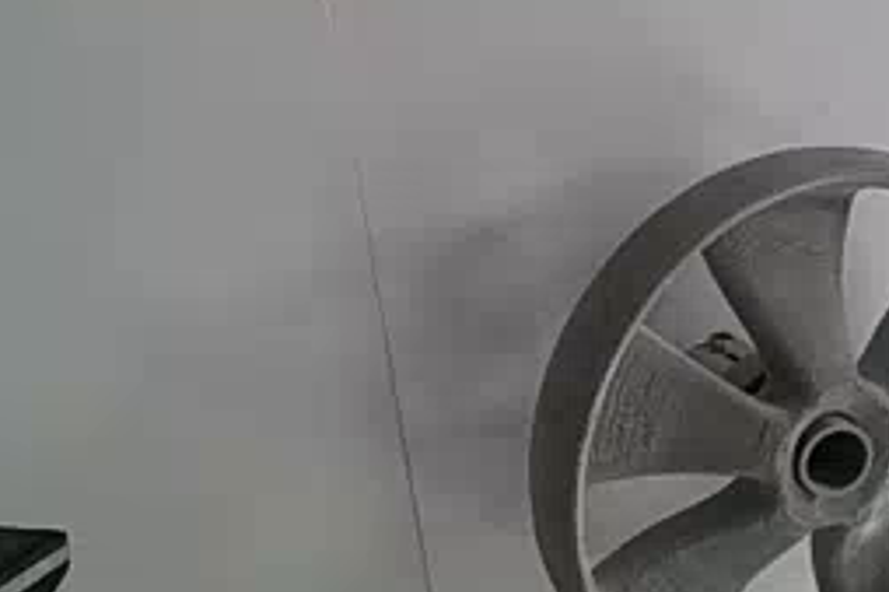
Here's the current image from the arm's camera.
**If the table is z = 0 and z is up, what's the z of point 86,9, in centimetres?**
Approximately 0.0 centimetres.

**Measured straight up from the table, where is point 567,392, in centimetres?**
Approximately 12.4 centimetres.

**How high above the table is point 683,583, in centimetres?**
Approximately 9.8 centimetres.

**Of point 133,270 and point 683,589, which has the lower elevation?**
Point 133,270.

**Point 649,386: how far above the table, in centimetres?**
Approximately 10.9 centimetres.

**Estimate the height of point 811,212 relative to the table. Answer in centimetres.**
Approximately 10.6 centimetres.

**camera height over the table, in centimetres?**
Approximately 42.2 centimetres.

